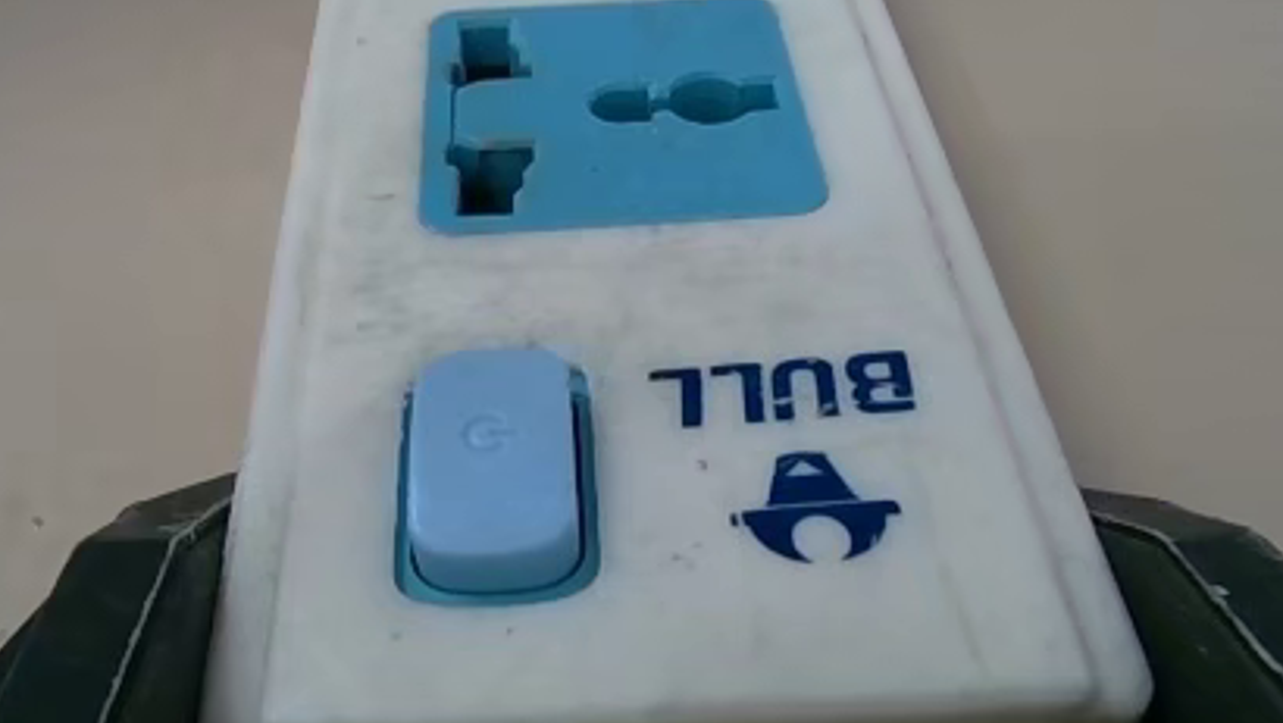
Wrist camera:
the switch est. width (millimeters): 10
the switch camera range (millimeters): 77
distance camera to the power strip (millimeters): 73
